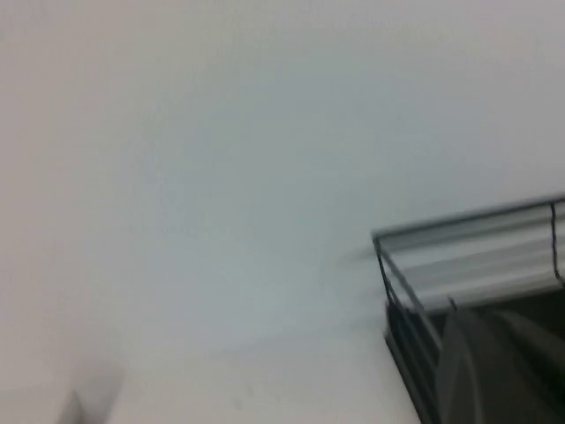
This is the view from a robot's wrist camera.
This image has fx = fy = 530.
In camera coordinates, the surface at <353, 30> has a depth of 51.4cm.
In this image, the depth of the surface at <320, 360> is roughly 59.5cm.
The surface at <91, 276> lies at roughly 58.5cm from the camera.
